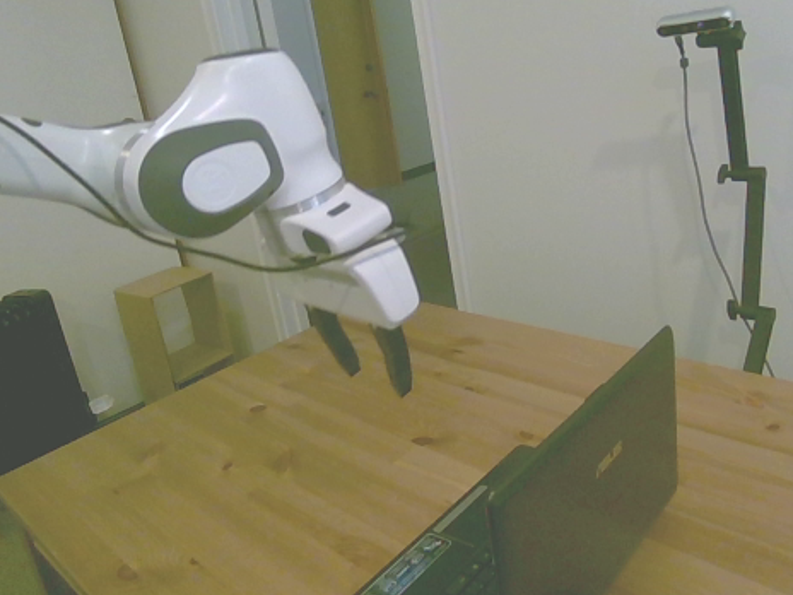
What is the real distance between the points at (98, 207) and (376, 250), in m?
0.234
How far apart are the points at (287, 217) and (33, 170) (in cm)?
19.5
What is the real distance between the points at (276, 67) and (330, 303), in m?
0.227
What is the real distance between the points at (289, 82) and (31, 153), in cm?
20.3
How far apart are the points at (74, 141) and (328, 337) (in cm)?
30.0
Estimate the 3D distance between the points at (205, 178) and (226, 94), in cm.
7.6
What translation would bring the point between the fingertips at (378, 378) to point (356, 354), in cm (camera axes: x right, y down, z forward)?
-2.8, -2.0, 2.6
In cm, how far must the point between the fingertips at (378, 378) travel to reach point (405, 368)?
5.7
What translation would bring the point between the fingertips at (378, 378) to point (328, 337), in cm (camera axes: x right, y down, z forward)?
-5.3, -4.2, 0.4
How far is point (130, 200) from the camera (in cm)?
51.4
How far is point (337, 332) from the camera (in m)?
0.713
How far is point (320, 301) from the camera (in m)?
0.663
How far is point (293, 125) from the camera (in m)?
0.567
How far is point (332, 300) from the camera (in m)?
0.644
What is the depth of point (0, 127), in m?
0.507
